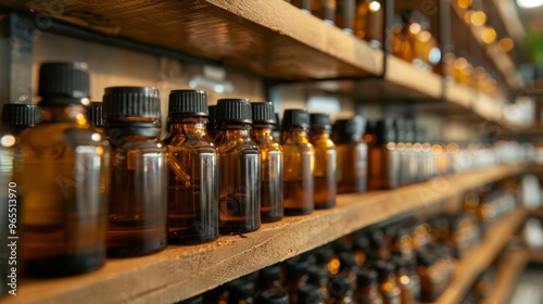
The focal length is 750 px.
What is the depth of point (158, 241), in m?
0.379
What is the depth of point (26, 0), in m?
0.453
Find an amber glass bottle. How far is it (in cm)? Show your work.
Pixel: (63, 179)
Endpoints: (63, 64), (63, 275)
Size in the image = 275 − 64 = 211 px
Actual size ≈ 9.2 cm
Distance from the camera = focal length × actual size ÷ size in the image = 750 × 9.2 ÷ 211 = 32.7 cm
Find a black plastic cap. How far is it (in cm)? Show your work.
Pixel: (131, 102)
Endpoints: (103, 102), (160, 102)
Size in the image = 160 − 103 = 57 px
Actual size ≈ 2.8 cm
Distance from the camera = focal length × actual size ÷ size in the image = 750 × 2.8 ÷ 57 = 36.8 cm
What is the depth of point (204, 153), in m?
0.409
